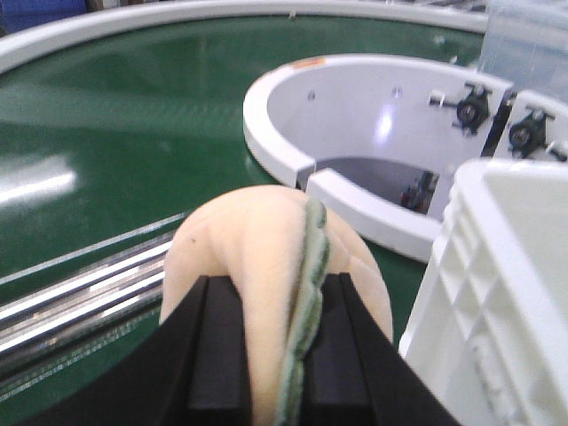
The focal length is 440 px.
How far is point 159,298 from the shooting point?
440mm

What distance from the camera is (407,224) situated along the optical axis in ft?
1.610

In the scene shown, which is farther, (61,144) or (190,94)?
(190,94)

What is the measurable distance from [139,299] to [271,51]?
31.61 inches

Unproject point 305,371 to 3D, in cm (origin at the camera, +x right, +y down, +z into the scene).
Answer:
(0.7, 3.5, 8.6)

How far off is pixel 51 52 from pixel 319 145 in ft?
2.048

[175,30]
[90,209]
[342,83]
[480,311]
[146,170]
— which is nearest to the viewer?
[480,311]

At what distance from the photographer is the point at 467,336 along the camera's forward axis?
21.1 centimetres

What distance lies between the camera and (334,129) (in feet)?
3.256

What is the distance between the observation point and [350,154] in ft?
3.396

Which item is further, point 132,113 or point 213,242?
point 132,113

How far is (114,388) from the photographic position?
0.072m

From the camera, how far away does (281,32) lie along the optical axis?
121.9 cm

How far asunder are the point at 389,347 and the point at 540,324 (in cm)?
10.0

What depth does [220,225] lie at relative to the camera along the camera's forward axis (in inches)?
4.80

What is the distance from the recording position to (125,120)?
0.745 m

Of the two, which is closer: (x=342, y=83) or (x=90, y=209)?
(x=90, y=209)

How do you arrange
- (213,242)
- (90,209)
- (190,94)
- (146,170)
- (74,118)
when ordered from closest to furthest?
(213,242), (90,209), (146,170), (74,118), (190,94)

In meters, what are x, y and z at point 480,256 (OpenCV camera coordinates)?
(0.096, 0.029, 0.201)

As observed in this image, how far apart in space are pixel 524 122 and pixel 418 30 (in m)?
0.593

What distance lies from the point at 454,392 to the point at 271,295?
0.689 ft

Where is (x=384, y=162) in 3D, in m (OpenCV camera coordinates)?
(0.271, -0.076, 1.049)

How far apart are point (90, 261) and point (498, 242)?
412 mm
